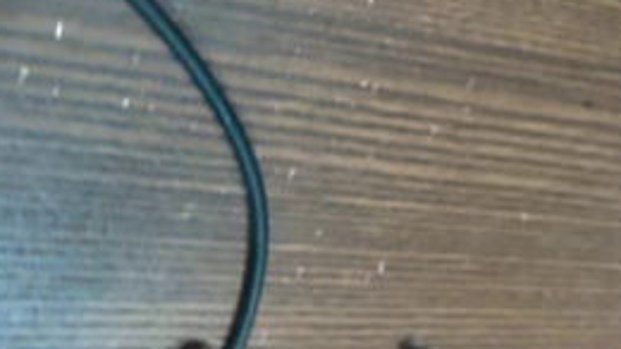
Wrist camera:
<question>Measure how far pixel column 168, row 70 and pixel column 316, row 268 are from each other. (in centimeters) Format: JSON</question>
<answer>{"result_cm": 6.3}</answer>
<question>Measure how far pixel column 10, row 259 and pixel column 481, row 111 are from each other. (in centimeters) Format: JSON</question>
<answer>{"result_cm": 11.1}</answer>
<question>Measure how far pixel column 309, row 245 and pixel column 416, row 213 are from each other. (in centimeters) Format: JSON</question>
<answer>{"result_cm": 2.9}</answer>
